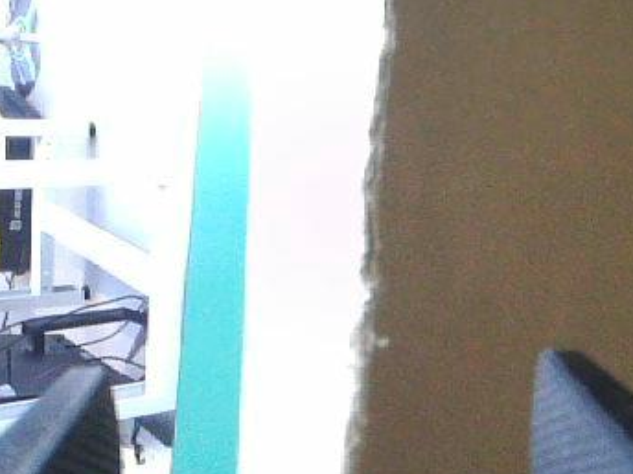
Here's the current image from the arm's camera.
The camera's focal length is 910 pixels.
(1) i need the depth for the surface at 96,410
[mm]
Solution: Approximately 109 mm
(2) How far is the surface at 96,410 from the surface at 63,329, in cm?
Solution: Approximately 350.0 cm
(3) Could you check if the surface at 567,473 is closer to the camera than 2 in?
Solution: No
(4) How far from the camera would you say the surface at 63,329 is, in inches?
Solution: Approximately 136.5 in
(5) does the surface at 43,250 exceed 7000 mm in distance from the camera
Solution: No
